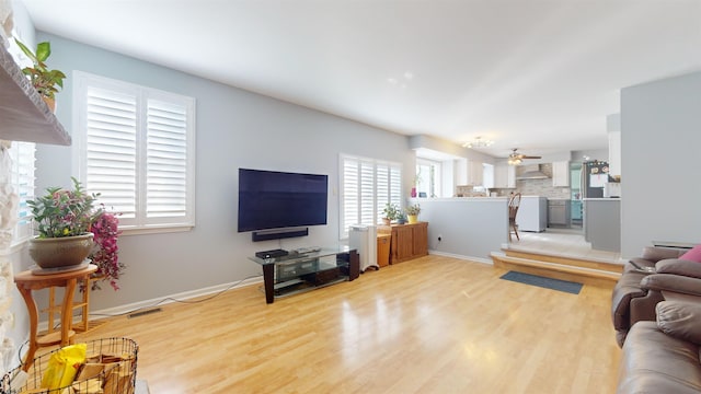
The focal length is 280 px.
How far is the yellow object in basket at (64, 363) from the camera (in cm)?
101.3
